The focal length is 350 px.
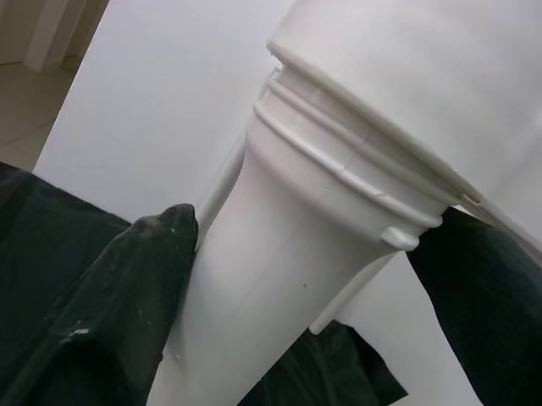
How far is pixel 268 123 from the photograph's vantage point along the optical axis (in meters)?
0.063

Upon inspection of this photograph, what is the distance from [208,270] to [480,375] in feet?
0.198

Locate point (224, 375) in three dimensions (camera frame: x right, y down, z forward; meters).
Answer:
(-0.012, 0.044, 0.086)

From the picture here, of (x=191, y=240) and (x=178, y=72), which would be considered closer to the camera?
(x=191, y=240)

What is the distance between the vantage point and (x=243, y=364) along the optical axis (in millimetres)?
85

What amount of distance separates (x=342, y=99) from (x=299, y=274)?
0.117 ft

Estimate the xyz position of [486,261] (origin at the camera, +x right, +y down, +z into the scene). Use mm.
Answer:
(41, 12, 67)

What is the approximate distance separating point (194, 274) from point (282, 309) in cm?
2.4

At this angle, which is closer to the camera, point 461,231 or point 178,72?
point 461,231

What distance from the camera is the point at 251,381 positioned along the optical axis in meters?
0.091

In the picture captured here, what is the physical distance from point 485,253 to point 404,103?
36 millimetres

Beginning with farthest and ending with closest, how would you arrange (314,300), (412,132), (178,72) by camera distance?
1. (178,72)
2. (314,300)
3. (412,132)

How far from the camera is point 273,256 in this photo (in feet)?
0.232

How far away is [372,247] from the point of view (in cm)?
6.6

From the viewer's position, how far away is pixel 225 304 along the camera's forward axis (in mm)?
78

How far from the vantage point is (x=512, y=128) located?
0.198 ft

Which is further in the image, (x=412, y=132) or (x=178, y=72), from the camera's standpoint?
(x=178, y=72)

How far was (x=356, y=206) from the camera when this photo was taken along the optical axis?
0.060m

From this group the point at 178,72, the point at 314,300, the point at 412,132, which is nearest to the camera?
the point at 412,132

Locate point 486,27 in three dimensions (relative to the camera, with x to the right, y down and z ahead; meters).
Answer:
(0.034, -0.028, 0.054)

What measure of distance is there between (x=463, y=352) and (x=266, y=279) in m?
0.044

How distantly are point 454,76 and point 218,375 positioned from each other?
8.3cm

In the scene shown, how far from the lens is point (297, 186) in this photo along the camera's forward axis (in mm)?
61
